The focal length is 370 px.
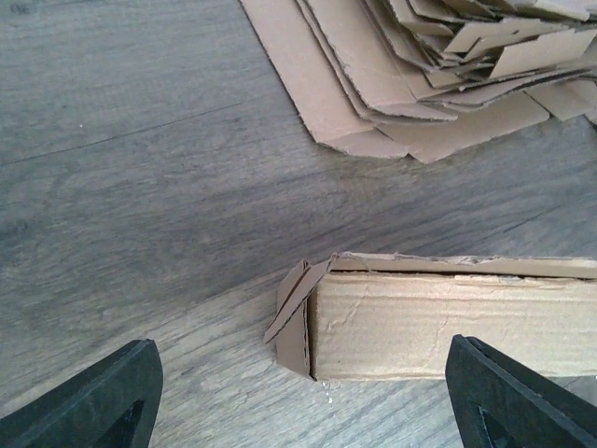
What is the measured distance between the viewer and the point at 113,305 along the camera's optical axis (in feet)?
0.746

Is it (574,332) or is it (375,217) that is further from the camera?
(375,217)

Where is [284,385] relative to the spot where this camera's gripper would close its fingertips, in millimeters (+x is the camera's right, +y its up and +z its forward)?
(-12, -66, 137)

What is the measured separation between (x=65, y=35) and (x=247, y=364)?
0.955 ft

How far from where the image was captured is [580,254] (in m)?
0.320

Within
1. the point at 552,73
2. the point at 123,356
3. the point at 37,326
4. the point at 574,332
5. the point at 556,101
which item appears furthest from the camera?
the point at 556,101

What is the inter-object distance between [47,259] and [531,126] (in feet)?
1.415

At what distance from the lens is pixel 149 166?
0.867 ft

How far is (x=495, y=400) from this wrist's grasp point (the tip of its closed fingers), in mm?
44

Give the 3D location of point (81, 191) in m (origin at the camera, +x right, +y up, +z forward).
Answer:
(-0.151, 0.024, 0.248)

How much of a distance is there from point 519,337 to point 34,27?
39.4 cm

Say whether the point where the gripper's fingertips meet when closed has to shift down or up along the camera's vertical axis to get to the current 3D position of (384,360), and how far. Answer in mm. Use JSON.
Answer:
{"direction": "down", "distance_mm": 23}

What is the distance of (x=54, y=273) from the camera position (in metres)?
0.227

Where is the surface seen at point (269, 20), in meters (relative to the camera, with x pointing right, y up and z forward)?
(-0.030, 0.190, 0.333)

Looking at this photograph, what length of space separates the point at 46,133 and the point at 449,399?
339 millimetres

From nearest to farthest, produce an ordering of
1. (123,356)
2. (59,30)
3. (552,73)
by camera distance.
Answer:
(123,356) < (59,30) < (552,73)

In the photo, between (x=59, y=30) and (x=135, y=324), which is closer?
(x=135, y=324)

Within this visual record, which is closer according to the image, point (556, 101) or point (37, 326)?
point (37, 326)

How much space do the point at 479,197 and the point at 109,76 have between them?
322 mm

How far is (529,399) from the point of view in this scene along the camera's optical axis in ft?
0.202

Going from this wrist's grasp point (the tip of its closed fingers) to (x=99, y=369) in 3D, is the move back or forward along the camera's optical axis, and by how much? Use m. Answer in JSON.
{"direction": "back", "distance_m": 0.021}

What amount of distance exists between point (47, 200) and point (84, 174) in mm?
29

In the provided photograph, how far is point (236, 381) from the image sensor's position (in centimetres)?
22.7

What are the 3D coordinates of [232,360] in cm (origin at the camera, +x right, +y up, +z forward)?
(-4.4, -8.5, 23.1)

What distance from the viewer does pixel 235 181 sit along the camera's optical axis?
0.274m

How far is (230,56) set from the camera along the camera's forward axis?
0.315 metres

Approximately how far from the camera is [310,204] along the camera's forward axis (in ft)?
0.922
